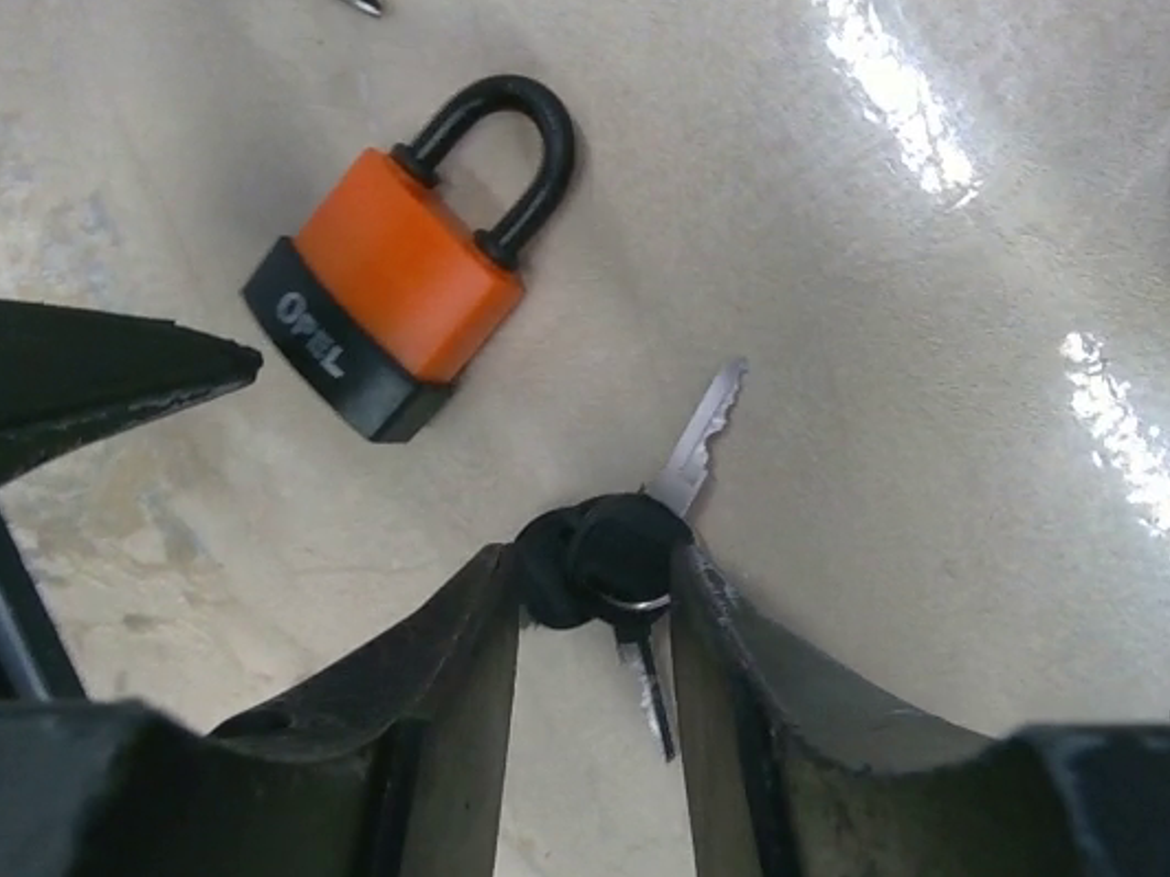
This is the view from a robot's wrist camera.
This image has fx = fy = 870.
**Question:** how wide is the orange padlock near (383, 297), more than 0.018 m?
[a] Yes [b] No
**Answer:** a

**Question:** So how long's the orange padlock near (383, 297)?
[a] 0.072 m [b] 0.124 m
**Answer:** a

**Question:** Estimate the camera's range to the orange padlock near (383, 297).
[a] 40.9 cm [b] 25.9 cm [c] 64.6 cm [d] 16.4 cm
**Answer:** d

